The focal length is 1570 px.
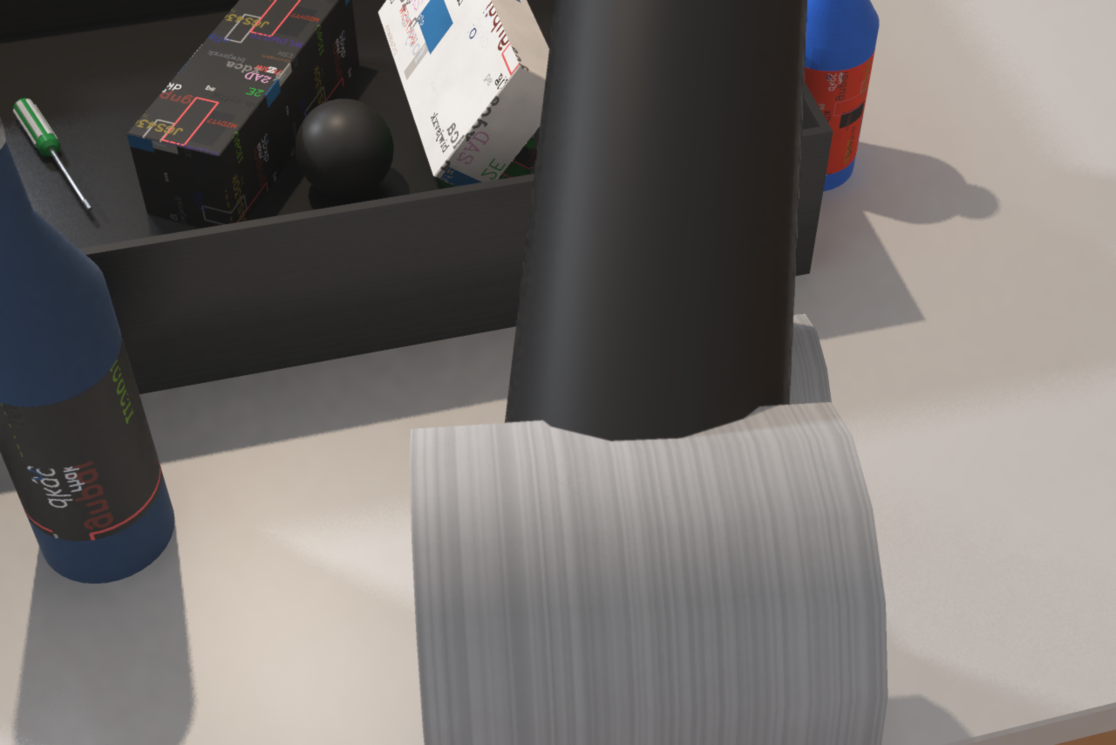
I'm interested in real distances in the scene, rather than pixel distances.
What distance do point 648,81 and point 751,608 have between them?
156 millimetres

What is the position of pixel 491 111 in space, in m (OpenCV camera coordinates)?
(-0.040, -0.156, 0.941)

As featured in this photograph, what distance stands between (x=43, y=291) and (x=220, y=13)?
1.839 ft

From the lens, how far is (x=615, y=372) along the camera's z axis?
410 millimetres

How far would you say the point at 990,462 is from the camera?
3.071 ft

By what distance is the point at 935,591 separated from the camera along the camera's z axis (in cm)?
87.4

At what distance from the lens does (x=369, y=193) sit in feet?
3.59

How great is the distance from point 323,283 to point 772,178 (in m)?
0.54

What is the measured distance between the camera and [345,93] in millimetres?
1169

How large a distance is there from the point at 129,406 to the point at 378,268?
19.2 centimetres

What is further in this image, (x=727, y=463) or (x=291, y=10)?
(x=291, y=10)

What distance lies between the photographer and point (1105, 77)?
1187mm

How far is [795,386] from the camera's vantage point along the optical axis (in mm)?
689

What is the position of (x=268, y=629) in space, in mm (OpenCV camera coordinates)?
(-157, 140, 858)

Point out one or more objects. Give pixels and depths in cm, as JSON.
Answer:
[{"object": "box", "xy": [241, 108], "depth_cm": 104.4}]

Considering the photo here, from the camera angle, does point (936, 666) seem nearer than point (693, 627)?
No

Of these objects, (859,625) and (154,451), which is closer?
(859,625)

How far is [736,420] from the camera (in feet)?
1.35
